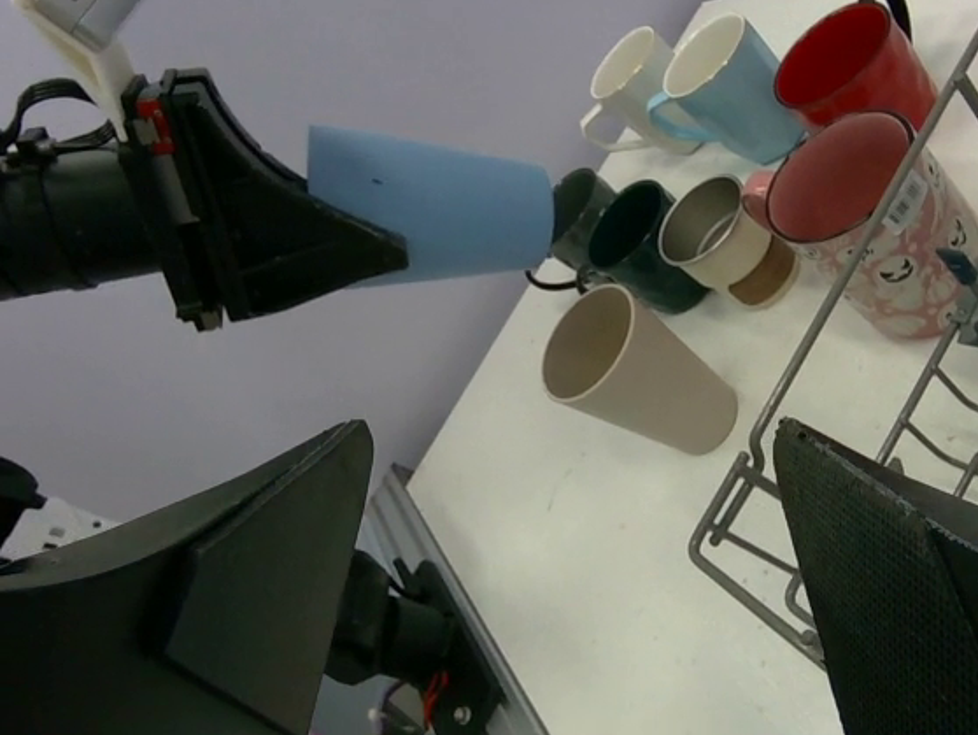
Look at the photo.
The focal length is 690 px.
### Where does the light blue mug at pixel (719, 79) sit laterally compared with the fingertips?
right 11.2 cm

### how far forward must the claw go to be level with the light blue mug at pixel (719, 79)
about 40.6 cm

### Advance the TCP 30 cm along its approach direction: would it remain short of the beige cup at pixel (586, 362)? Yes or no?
no

